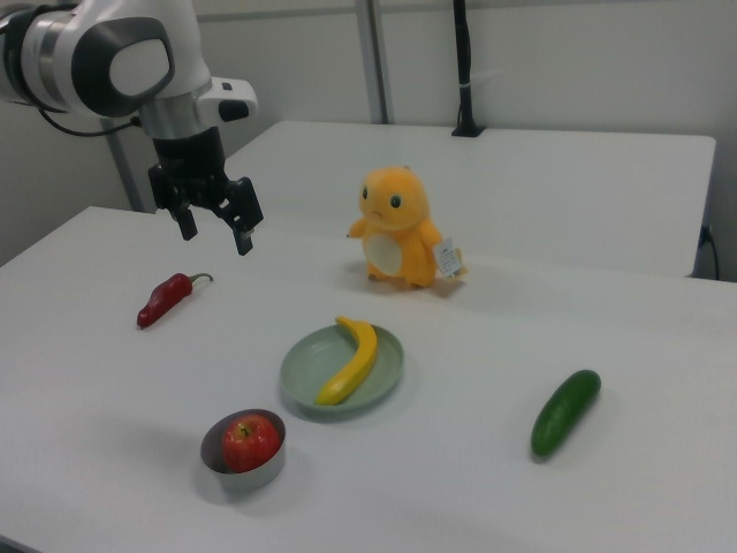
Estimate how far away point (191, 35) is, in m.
0.726
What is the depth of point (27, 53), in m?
0.657
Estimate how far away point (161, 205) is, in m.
0.894
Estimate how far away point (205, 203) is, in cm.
83.8
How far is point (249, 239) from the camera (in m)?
0.867
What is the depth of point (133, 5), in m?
0.666
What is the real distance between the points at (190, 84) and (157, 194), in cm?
19.0
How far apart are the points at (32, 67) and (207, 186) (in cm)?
23.0
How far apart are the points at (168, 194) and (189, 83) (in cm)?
20.3
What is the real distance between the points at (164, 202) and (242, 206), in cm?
13.3
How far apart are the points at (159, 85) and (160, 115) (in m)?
0.059
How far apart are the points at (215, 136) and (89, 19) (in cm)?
19.5
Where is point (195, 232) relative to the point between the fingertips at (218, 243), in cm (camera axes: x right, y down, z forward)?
-3.5, -1.6, 2.2
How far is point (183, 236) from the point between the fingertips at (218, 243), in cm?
4.9
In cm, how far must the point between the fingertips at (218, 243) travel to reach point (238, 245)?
5.1
